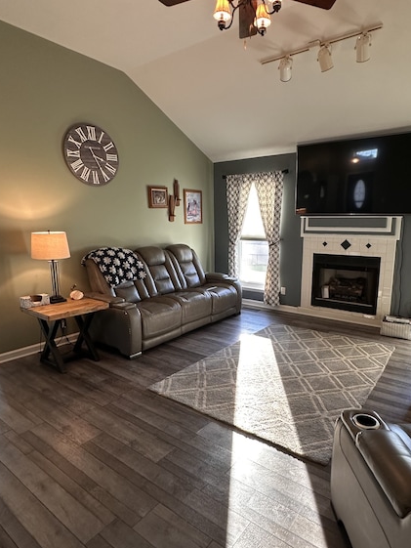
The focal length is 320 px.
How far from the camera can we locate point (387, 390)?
8.86ft

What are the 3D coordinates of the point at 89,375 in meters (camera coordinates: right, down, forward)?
(-1.08, 0.97, 3.17)

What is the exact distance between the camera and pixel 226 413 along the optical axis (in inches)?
96.2

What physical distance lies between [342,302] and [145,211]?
3.20 metres

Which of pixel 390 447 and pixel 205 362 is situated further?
pixel 205 362

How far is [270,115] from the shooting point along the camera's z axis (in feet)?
14.2

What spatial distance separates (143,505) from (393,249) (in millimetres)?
4024

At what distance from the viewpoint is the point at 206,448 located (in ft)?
6.86

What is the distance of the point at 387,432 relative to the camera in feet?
4.00

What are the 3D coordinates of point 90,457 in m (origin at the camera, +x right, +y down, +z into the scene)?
(-0.70, 1.15, 2.07)

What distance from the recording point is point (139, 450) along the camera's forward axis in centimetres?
211

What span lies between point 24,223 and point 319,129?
377cm

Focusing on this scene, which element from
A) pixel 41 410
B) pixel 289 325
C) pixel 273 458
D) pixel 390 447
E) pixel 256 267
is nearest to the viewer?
pixel 390 447

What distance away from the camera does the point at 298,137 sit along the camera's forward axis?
4.58 metres

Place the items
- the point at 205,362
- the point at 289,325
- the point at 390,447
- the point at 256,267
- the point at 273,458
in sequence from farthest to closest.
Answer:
the point at 256,267
the point at 289,325
the point at 205,362
the point at 273,458
the point at 390,447

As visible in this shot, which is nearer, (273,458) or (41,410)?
(273,458)

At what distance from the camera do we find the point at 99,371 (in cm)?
325

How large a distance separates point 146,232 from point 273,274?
2104mm

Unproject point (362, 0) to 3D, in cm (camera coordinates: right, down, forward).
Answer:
(127, -219, 256)

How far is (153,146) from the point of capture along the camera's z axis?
4.84 m

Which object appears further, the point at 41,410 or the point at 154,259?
the point at 154,259

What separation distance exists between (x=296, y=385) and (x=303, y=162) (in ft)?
10.6

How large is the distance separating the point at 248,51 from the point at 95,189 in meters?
2.34
